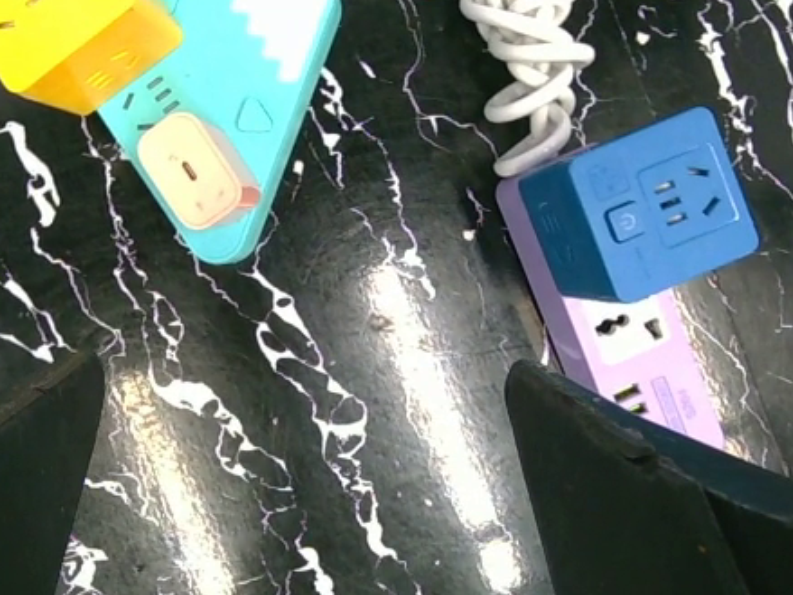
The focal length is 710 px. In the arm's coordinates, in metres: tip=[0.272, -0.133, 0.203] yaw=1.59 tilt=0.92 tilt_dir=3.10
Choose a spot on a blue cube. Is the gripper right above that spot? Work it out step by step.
Blue cube: at (643, 212)
Where the gripper would land: (277, 346)
Error right in the picture ≈ 0.130 m
Error up in the picture ≈ 0.054 m
Picture right, in the arm's axes = (cos(yaw), sin(yaw)) = (cos(1.59), sin(1.59)) = (-0.019, 1.000)
Picture up, in the arm's axes = (-sin(yaw), cos(yaw)) = (-1.000, -0.019)
Move = error right * picture right + error up * picture up = 0.130 * (-0.019, 1.000) + 0.054 * (-1.000, -0.019) = (-0.056, 0.129) m
Target = tip + move = (0.272, -0.133) + (-0.056, 0.129) = (0.216, -0.004) m
Length of the move = sqrt((-0.056)^2 + 0.129^2) = 0.141 m
Lined up (within 0.02 m)? 0.141 >= 0.02, so no
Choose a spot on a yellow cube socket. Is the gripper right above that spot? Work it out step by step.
Yellow cube socket: at (56, 4)
Where the gripper would land: (277, 346)
Error right in the picture ≈ -0.083 m
Error up in the picture ≈ 0.123 m
Picture right, in the arm's axes = (cos(yaw), sin(yaw)) = (cos(1.59), sin(1.59)) = (-0.019, 1.000)
Picture up, in the arm's axes = (-sin(yaw), cos(yaw)) = (-1.000, -0.019)
Move = error right * picture right + error up * picture up = -0.083 * (-0.019, 1.000) + 0.123 * (-1.000, -0.019) = (-0.121, -0.085) m
Target = tip + move = (0.272, -0.133) + (-0.121, -0.085) = (0.151, -0.218) m
Length of the move = sqrt((-0.121)^2 + (-0.085)^2) = 0.148 m
Lined up (within 0.02 m)? 0.148 >= 0.02, so no
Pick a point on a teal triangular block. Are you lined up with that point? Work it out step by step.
Teal triangular block: at (259, 22)
Where the gripper would land: (277, 346)
Error right in the picture ≈ -0.012 m
Error up in the picture ≈ 0.138 m
Picture right, in the arm's axes = (cos(yaw), sin(yaw)) = (cos(1.59), sin(1.59)) = (-0.019, 1.000)
Picture up, in the arm's axes = (-sin(yaw), cos(yaw)) = (-1.000, -0.019)
Move = error right * picture right + error up * picture up = -0.012 * (-0.019, 1.000) + 0.138 * (-1.000, -0.019) = (-0.138, -0.015) m
Target = tip + move = (0.272, -0.133) + (-0.138, -0.015) = (0.134, -0.148) m
Length of the move = sqrt((-0.138)^2 + (-0.015)^2) = 0.139 m
Lined up (within 0.02 m)? 0.139 >= 0.02, so no
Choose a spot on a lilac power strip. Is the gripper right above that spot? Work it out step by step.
Lilac power strip: at (624, 351)
Where the gripper would land: (277, 346)
Error right in the picture ≈ 0.157 m
Error up in the picture ≈ 0.000 m
Picture right, in the arm's axes = (cos(yaw), sin(yaw)) = (cos(1.59), sin(1.59)) = (-0.019, 1.000)
Picture up, in the arm's axes = (-sin(yaw), cos(yaw)) = (-1.000, -0.019)
Move = error right * picture right + error up * picture up = 0.157 * (-0.019, 1.000) + 0.000 * (-1.000, -0.019) = (-0.003, 0.157) m
Target = tip + move = (0.272, -0.133) + (-0.003, 0.157) = (0.269, 0.024) m
Length of the move = sqrt((-0.003)^2 + 0.157^2) = 0.157 m
Lined up (within 0.02 m)? 0.157 >= 0.02, so no
